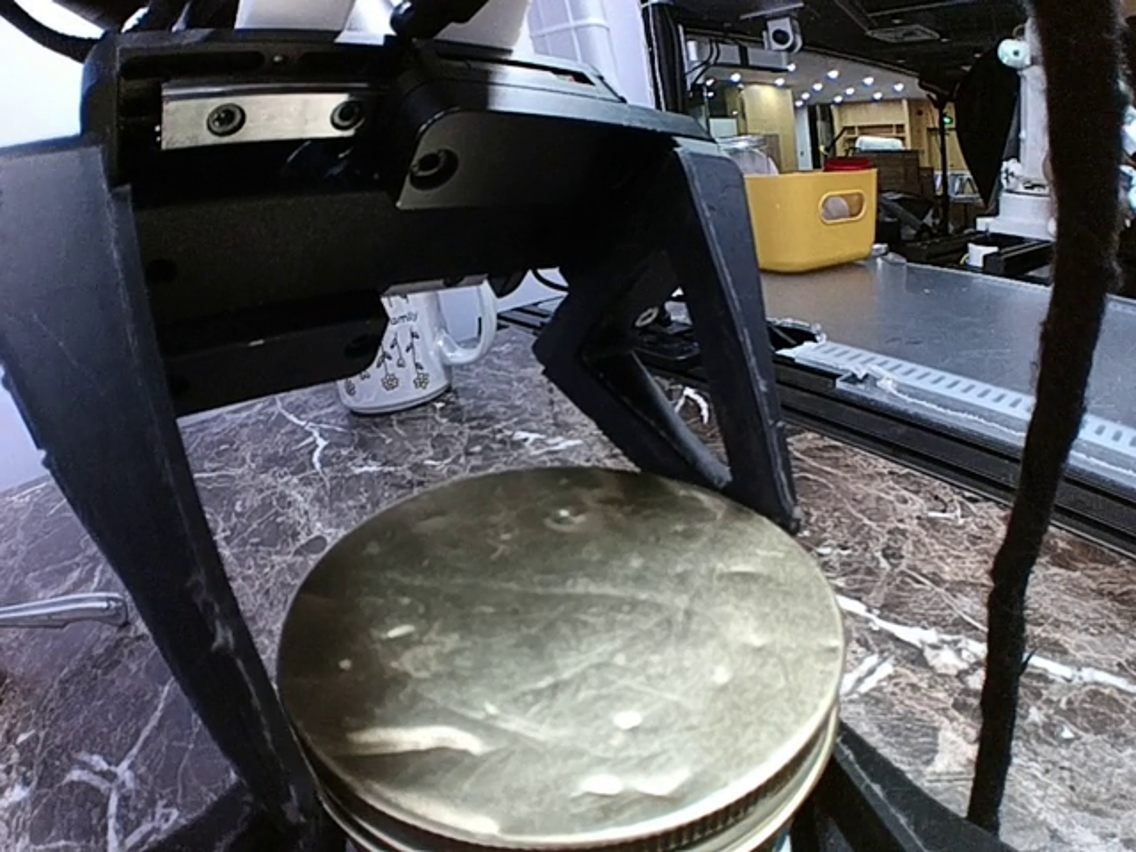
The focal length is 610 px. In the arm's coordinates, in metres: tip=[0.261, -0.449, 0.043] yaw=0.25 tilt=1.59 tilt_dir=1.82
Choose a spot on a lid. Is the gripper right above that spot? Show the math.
Lid: at (570, 657)
Spot straight below the gripper: (568, 752)
Error right in the picture ~ 0.003 m
Error up in the picture ~ -0.008 m, after correcting for the viewing angle (in raw pixels, the point is above the landing spot)
Picture right, in the arm's axes = (cos(yaw), sin(yaw)) = (cos(0.25), sin(0.25)) = (0.969, 0.247)
Picture up, in the arm's axes = (-sin(yaw), cos(yaw)) = (-0.247, 0.969)
Move = error right * picture right + error up * picture up = 0.003 * (0.969, 0.247) + (-0.008) * (-0.247, 0.969) = (0.005, -0.007) m
New position = tip + move = (0.261, -0.449) + (0.005, -0.007) = (0.266, -0.456) m
Length of the move = sqrt(0.005**2 + (-0.007)**2) = 0.009 m
Lined up (within 0.02 m)? 0.009 < 0.02, so yes
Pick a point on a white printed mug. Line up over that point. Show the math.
White printed mug: at (409, 373)
Spot straight below the gripper: (568, 752)
Error right in the picture ~ -0.105 m
Error up in the picture ~ 0.320 m
Picture right, in the arm's axes = (cos(yaw), sin(yaw)) = (cos(0.25), sin(0.25)) = (0.969, 0.247)
Picture up, in the arm's axes = (-sin(yaw), cos(yaw)) = (-0.247, 0.969)
Move = error right * picture right + error up * picture up = -0.105 * (0.969, 0.247) + 0.320 * (-0.247, 0.969) = (-0.181, 0.284) m
New position = tip + move = (0.261, -0.449) + (-0.181, 0.284) = (0.080, -0.165) m
Length of the move = sqrt((-0.181)**2 + 0.284**2) = 0.337 m
Lined up before moving (within 0.02 m)? 0.337 >= 0.02, so no
